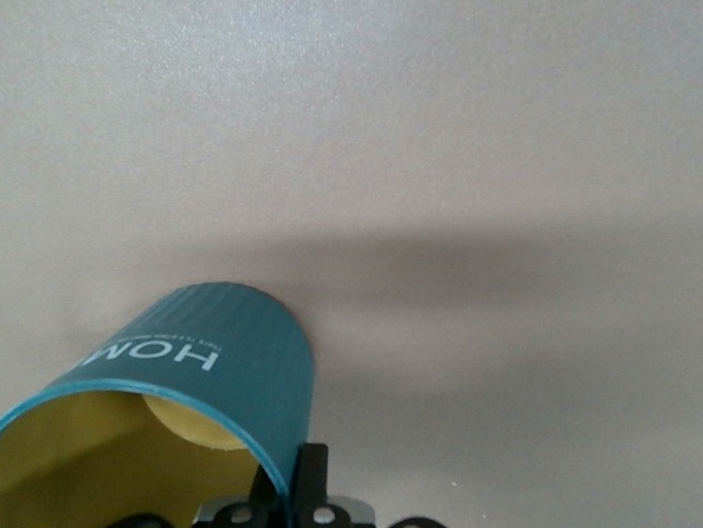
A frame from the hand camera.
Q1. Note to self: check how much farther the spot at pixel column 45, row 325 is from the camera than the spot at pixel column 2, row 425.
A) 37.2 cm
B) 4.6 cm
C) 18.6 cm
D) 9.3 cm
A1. D) 9.3 cm

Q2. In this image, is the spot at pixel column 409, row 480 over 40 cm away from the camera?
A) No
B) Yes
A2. A) No

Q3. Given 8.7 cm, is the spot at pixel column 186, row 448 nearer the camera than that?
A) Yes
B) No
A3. B) No

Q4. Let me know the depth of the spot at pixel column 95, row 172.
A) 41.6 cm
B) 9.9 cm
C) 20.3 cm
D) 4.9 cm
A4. C) 20.3 cm

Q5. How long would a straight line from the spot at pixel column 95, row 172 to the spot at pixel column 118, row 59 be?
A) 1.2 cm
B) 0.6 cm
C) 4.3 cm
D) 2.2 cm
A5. C) 4.3 cm

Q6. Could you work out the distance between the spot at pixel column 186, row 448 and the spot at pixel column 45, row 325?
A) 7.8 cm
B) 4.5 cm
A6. A) 7.8 cm

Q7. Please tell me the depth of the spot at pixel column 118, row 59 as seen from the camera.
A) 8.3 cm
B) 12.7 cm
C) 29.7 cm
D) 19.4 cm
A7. D) 19.4 cm

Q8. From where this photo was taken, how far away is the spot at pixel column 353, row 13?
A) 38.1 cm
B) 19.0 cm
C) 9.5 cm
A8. B) 19.0 cm

